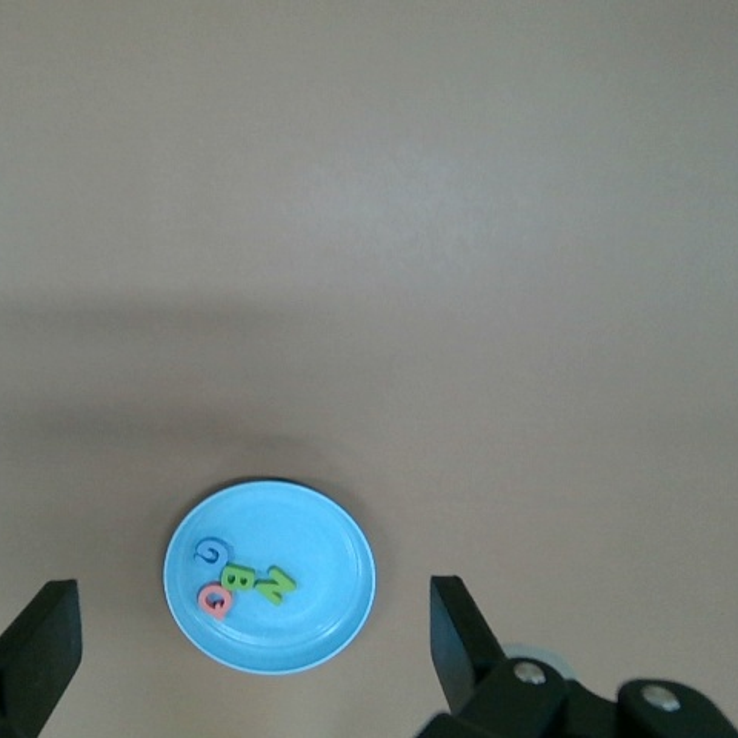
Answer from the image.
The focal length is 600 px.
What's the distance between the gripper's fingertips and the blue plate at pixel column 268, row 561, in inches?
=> 16.7 inches.
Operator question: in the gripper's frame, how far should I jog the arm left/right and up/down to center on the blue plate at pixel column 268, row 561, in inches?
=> Left: 0.4 inches; down: 6.7 inches.
